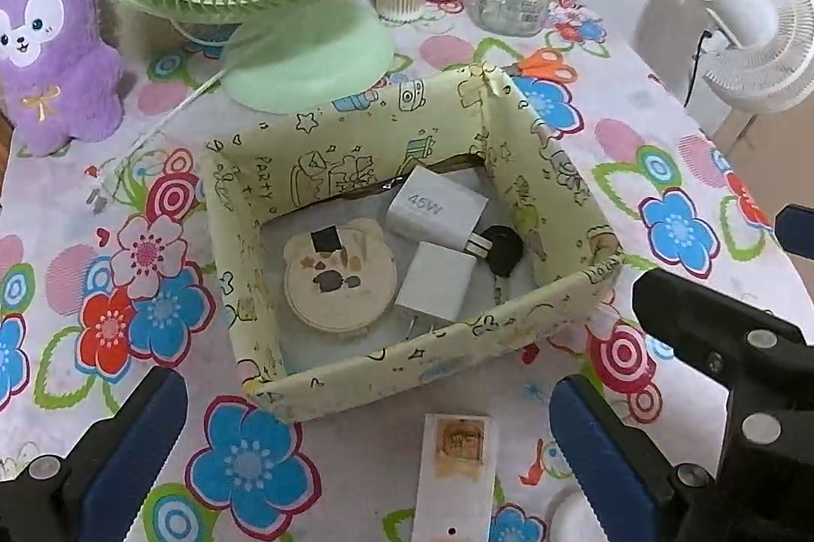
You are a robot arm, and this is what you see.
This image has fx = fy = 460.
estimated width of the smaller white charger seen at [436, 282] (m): 0.04
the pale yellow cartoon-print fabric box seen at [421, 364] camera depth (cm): 21
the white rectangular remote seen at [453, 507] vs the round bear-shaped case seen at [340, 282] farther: round bear-shaped case
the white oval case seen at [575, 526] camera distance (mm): 215
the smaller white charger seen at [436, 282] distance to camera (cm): 28
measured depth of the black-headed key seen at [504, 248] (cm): 31
